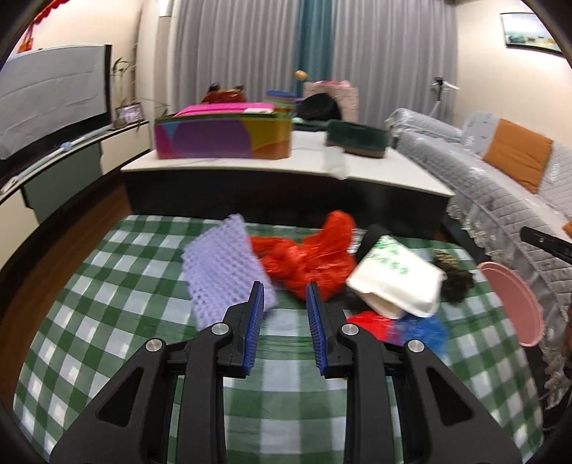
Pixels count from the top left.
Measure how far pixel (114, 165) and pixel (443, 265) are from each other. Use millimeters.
The direct distance between pixel (114, 165) and pixel (443, 265) works out to 1660 mm.
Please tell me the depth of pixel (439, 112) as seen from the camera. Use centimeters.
The distance between the lens and pixel (439, 112) is 158.6 cm.
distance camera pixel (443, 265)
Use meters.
The distance between the lens and pixel (443, 265) is 0.247 m.
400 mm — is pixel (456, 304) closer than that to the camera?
yes
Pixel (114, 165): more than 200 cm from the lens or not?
no
